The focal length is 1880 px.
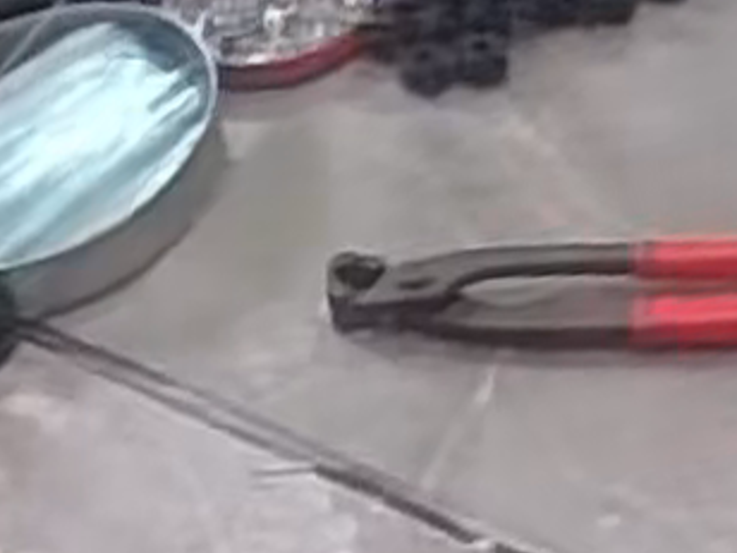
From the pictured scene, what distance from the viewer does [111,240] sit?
0.587 metres

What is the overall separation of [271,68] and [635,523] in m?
0.229

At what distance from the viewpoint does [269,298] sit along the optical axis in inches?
23.07

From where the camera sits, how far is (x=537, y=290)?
22.22 inches

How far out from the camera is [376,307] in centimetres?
55.8

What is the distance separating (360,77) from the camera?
65.1cm

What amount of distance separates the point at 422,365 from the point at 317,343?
0.035 meters

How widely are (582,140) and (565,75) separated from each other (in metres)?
0.033

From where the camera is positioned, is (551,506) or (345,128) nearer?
(551,506)

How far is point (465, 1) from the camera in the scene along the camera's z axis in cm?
65.6

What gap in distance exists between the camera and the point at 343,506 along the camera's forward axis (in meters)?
0.523

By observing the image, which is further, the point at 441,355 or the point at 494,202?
the point at 494,202

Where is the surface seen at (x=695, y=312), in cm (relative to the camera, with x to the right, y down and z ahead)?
(9.5, 1.0, 54.3)

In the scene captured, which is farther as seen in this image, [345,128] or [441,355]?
[345,128]

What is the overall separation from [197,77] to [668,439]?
0.720 ft

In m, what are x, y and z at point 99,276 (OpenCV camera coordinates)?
(-0.083, 0.000, 0.586)

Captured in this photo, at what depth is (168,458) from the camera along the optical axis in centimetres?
54.2

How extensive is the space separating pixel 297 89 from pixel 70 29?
83 mm

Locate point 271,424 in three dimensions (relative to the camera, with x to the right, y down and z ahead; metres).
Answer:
(-0.028, 0.043, 0.547)

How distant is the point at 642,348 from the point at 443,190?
109mm

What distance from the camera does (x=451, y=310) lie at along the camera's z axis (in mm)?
558
